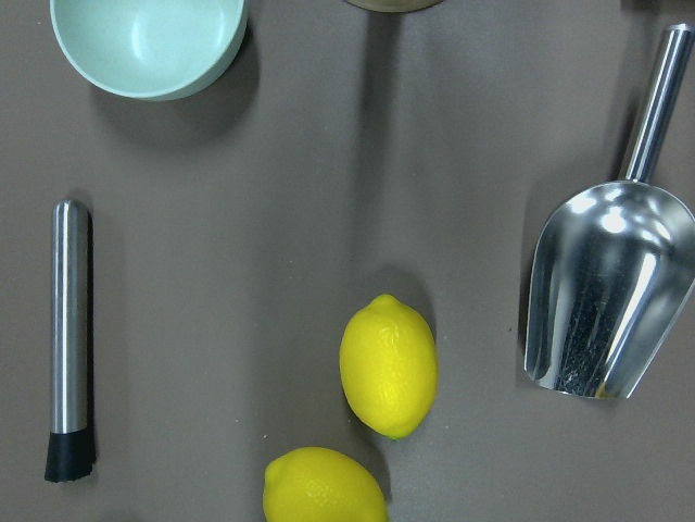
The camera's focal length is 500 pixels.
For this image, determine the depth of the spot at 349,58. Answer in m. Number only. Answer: 0.369
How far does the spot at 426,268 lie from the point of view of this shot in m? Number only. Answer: 0.363
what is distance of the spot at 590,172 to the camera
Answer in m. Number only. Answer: 0.350
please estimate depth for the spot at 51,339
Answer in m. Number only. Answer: 0.376
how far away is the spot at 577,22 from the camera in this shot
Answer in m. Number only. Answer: 0.351
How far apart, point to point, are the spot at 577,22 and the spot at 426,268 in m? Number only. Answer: 0.201
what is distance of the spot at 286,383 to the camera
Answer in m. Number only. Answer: 0.374
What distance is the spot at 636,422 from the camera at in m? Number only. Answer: 0.347
